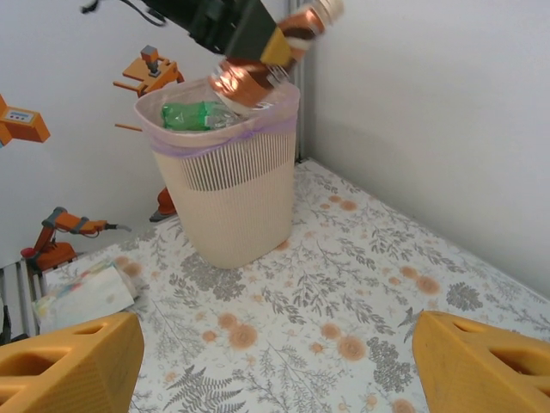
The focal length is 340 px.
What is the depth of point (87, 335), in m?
0.08
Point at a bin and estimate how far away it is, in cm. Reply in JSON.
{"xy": [228, 176], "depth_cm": 52.2}
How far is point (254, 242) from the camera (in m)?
0.65
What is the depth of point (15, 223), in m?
0.68
